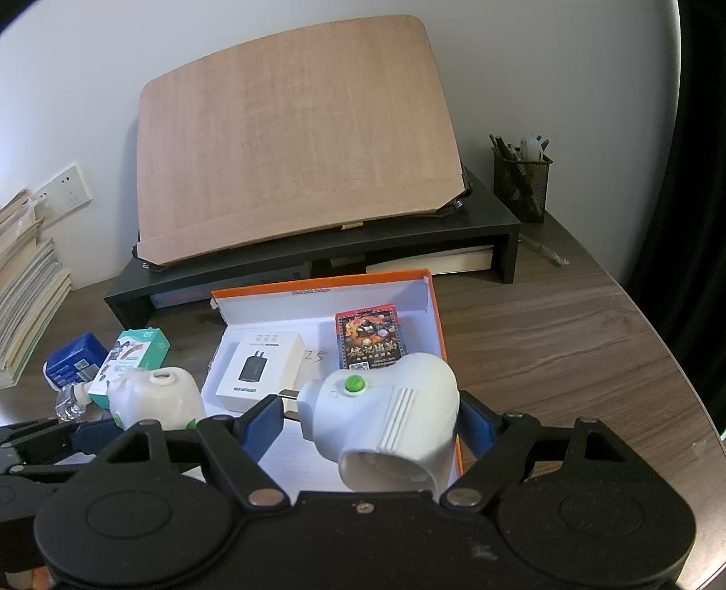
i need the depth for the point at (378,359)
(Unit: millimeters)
Roughly 276 mm.
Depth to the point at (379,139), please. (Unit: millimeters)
It's 325 mm away.
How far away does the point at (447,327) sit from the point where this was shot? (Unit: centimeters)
The camera is 32.1 cm from the point at (447,327).
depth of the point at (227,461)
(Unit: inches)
Maybe 2.6 in.
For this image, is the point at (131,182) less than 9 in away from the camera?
No.
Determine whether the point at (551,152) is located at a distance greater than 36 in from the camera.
No.
